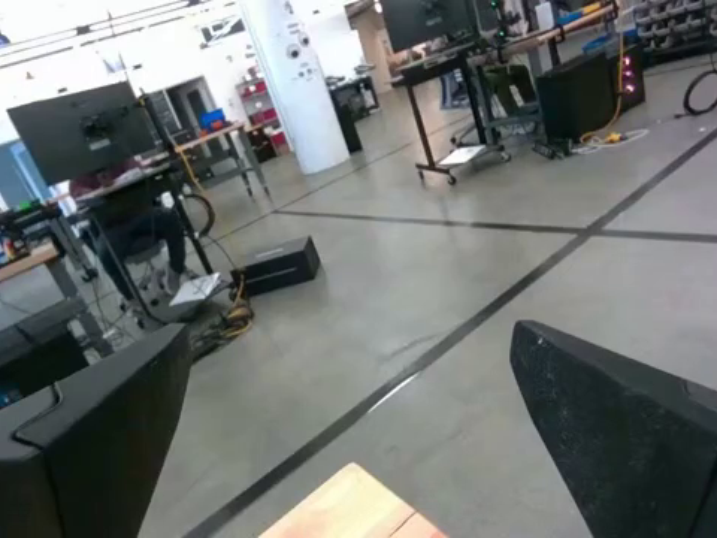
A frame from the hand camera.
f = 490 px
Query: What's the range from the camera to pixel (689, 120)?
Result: about 2777mm
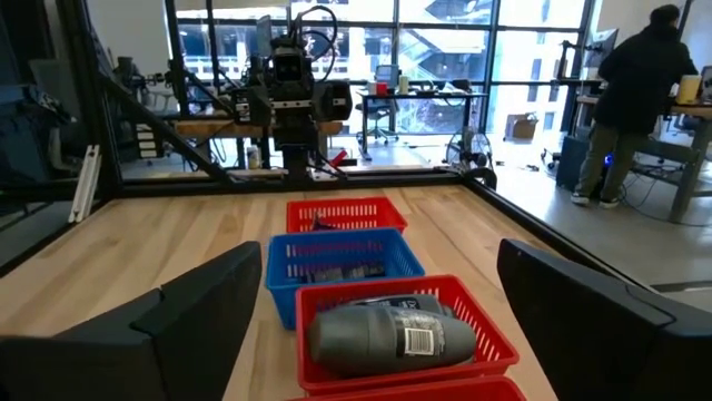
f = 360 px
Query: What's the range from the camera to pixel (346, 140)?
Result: about 4370mm
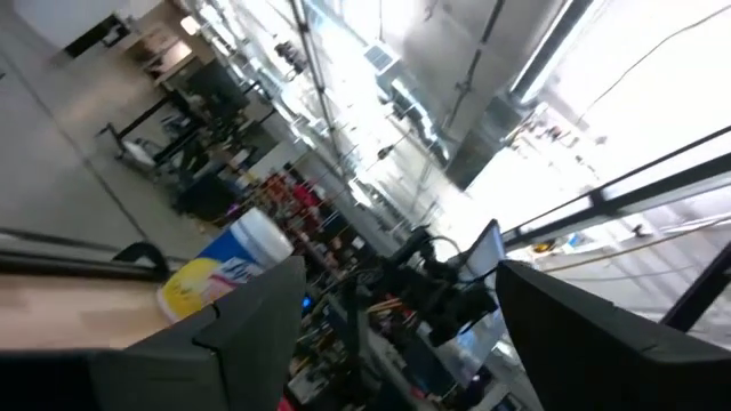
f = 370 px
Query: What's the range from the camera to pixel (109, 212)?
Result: about 2593mm
